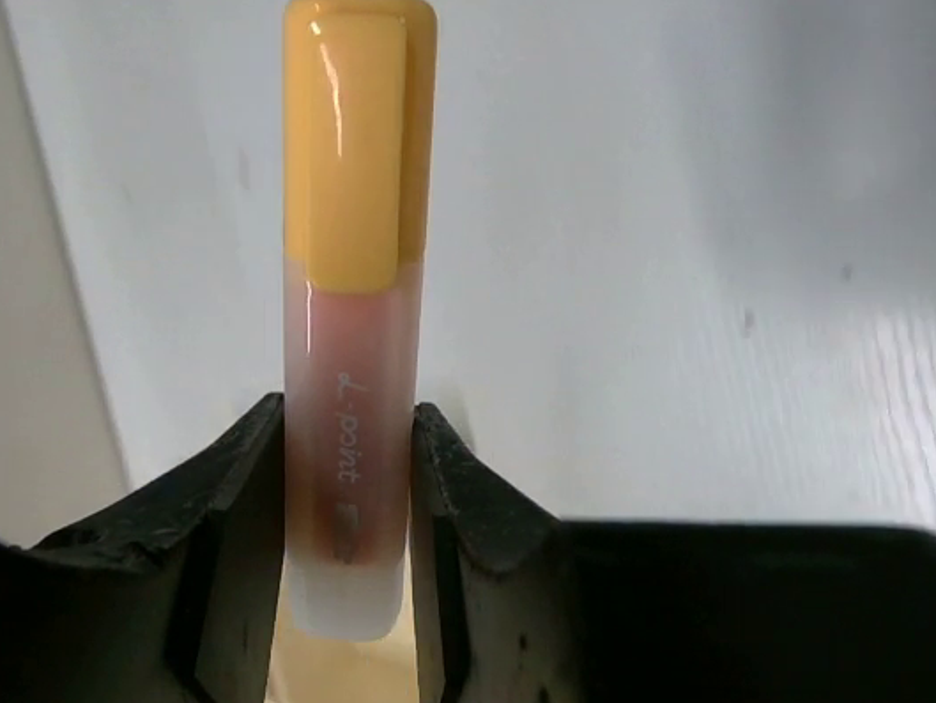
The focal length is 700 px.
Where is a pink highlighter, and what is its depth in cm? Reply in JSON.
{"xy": [360, 43], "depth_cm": 10.3}
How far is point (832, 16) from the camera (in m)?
0.248
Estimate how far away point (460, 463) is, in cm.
10.5
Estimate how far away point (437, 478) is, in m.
0.098
